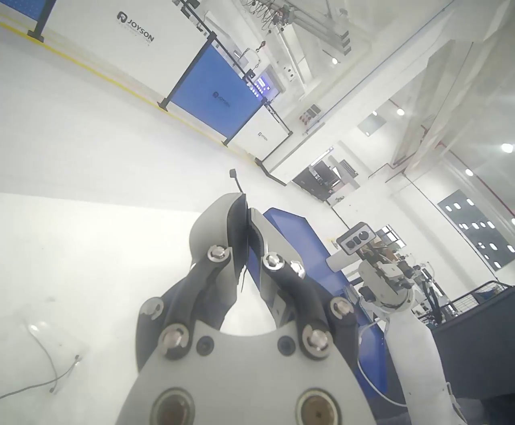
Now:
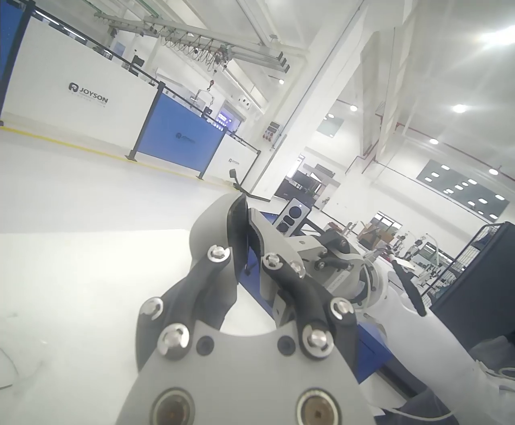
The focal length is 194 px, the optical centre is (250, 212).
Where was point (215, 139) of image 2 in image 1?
[251, 107]
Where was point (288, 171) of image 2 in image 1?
[314, 160]
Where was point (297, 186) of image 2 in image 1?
[316, 176]
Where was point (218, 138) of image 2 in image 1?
[254, 108]
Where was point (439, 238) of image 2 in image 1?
[438, 270]
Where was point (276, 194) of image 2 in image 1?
[293, 180]
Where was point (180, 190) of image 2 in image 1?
[203, 153]
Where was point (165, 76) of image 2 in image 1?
[214, 22]
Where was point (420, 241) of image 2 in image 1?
[418, 267]
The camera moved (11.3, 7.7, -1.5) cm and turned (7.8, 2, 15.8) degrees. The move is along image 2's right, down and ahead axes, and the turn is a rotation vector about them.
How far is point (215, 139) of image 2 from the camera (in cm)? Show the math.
In image 1: (251, 107)
Lens distortion: small
Corrected for the turn = (251, 107) rotated by (-7.8, -2, -15.8) degrees = (221, 143)
Shift in x = 221 - 215 = 6 px, too small to triangulate
Estimated depth ~ 372.6 cm
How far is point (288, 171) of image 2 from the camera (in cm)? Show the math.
In image 1: (314, 160)
Lens distortion: small
Corrected for the turn = (314, 160) rotated by (-7.8, -2, -15.8) degrees = (292, 174)
Shift in x = 292 - 288 = 4 px, too small to triangulate
Estimated depth ~ 547.2 cm
